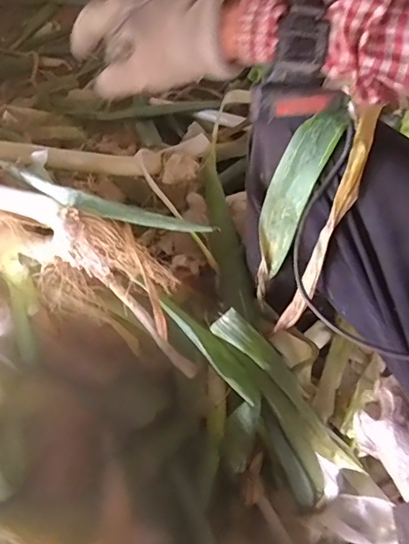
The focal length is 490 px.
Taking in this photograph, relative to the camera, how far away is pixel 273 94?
0.373 meters

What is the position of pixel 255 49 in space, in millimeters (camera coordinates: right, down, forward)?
(36, -158, 335)

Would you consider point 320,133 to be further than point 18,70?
No

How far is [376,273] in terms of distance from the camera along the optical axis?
1.378 feet

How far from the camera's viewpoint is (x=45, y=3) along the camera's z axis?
47.30 inches

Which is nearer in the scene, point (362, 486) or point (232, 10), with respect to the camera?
point (232, 10)

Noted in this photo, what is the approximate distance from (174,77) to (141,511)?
486 millimetres

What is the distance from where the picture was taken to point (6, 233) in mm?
563

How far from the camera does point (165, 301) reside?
54.7 cm

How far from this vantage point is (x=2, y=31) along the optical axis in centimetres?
121.6

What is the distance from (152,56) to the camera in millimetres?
361

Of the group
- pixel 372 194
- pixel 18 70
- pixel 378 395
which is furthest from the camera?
pixel 18 70

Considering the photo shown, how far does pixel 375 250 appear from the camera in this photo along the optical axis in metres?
0.419

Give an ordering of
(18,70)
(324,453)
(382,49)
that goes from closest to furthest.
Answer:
(382,49)
(324,453)
(18,70)

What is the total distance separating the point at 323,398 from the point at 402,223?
1.125 feet

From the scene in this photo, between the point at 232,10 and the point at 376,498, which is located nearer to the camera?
the point at 232,10

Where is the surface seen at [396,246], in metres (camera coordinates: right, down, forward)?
(0.163, -0.022, 0.408)

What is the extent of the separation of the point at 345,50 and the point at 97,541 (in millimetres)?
488

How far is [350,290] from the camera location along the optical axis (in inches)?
17.66

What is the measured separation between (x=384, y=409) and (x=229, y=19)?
38.0cm

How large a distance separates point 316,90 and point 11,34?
43.79 inches

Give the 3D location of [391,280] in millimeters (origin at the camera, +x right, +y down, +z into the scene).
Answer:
(159, 7, 412)
